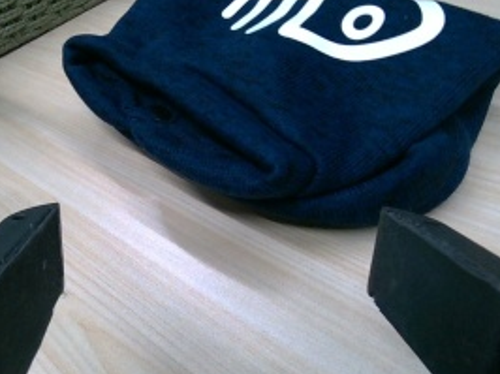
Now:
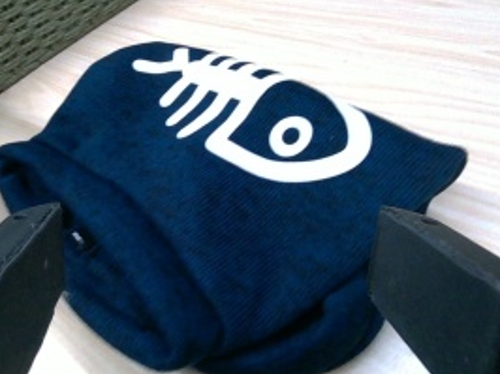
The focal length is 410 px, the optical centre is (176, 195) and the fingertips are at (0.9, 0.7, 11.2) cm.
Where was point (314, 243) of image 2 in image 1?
[393, 106]
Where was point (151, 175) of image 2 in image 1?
[226, 56]
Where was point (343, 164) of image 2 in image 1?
[417, 39]
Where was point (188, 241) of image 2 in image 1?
[272, 100]
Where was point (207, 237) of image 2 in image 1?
[290, 98]
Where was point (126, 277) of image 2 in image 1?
[215, 124]
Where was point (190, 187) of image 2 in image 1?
[269, 58]
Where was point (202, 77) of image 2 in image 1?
out of view
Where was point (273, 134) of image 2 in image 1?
[344, 22]
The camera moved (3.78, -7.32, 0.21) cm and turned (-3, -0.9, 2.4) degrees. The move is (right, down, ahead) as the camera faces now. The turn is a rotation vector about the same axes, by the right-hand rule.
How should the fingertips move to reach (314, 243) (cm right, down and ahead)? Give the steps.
Match in image 1: (393, 106)
Lens distortion: small
With the camera's turn undone = (393, 106) rotated by (3, 0.9, -2.4) degrees = (400, 73)
Shift in y = 73 - 243 = -170 px
Pixels from centre = 73 - 195 = -122 px
Depth = (focal length * move down - pixels from centre * move ahead) / shift = (410 * (-7.32) - (-122) * 0.21) / (-170) = (-3001.2 - (-25.62)) / (-170) = -2975.58 / (-170) = 17.5 cm
Right of the camera = (x - centre x) * depth / focal length = (314 - 176) * 17.5 / 410 = 5.9 cm
Down from the camera = (y - centre y) * depth / focal length = (243 - 195) * 17.5 / 410 = 2.0 cm
From the fingertips = (right, down, depth) - fingertips = (5.9, 2.0, 17.5) - (0.9, 0.7, 11.2) = (5.0, 1.3, 6.3) cm
If I closed now, would that point be between the fingertips? no
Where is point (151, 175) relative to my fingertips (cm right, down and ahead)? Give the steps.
Match in image 1: (226, 56)
Lens distortion: small
With the camera's turn undone = (226, 56) rotated by (3, 0.9, -2.4) degrees = (227, 29)
Shift in y = 29 - 175 = -146 px
Pixels from centre = 29 - 195 = -166 px
Depth = (focal length * move down - pixels from centre * move ahead) / shift = (410 * (-7.32) - (-166) * 0.21) / (-146) = (-3001.2 - (-34.86)) / (-146) = -2966.34 / (-146) = 20.3 cm
Right of the camera = (x - centre x) * depth / focal length = (151 - 176) * 20.3 / 410 = -1.2 cm
Down from the camera = (y - centre y) * depth / focal length = (175 - 195) * 20.3 / 410 = -1.0 cm
From the fingertips = (right, down, depth) - fingertips = (-1.2, -1.0, 20.3) - (0.9, 0.7, 11.2) = (-2.1, -1.7, 9.1) cm
If I closed now, would that point be between the fingertips? no
